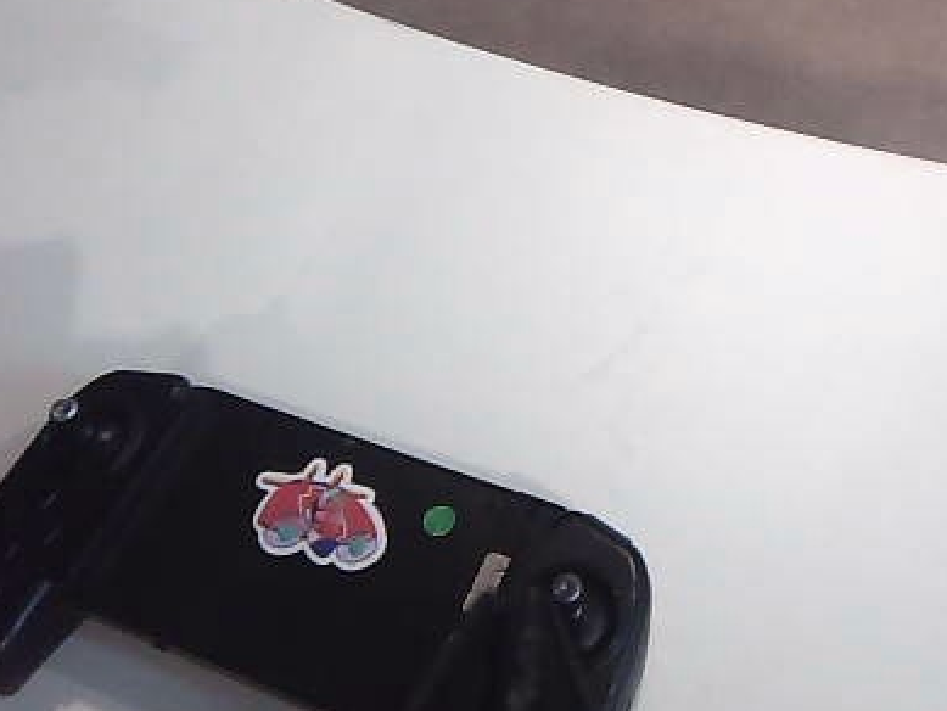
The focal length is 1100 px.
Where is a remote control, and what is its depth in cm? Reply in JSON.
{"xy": [195, 549], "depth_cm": 34.8}
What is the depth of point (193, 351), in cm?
42.4
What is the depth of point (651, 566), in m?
0.36
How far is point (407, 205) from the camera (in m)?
0.45
